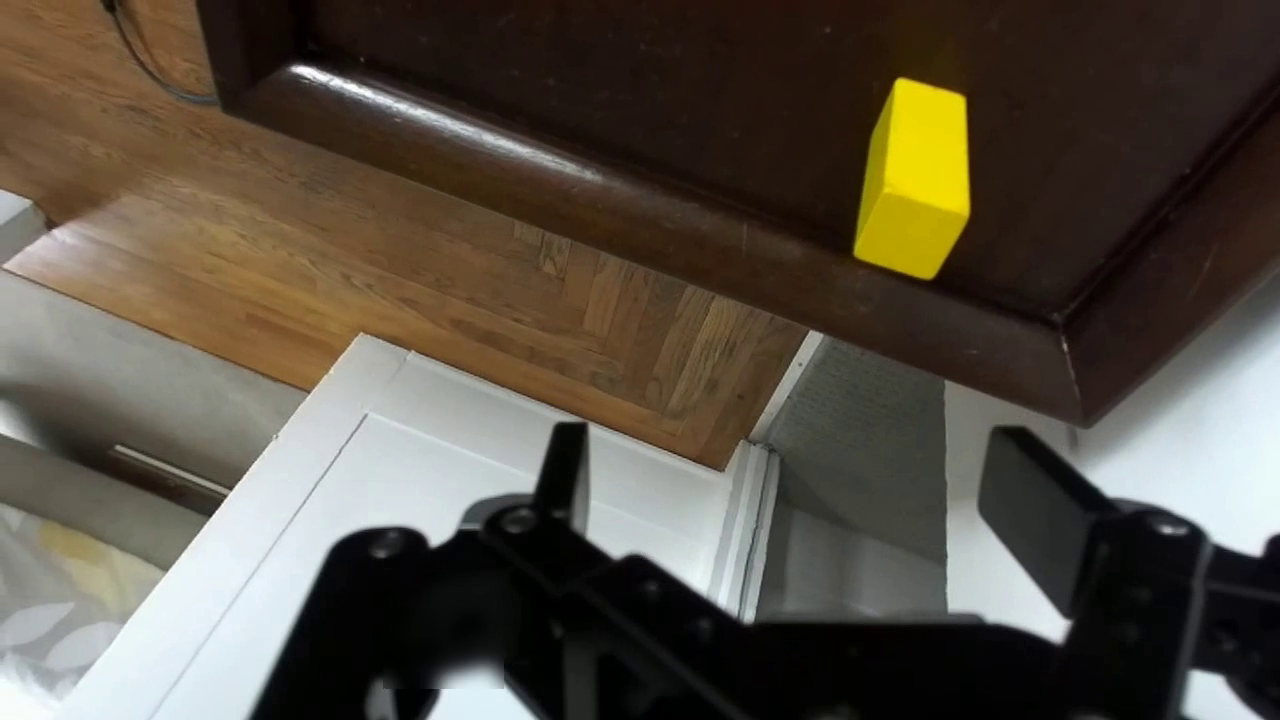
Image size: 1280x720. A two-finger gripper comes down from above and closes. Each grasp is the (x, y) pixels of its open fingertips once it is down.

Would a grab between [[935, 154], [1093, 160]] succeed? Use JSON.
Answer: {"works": false, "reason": "finger_hits_object"}

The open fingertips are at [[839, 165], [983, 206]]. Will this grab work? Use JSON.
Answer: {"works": true}

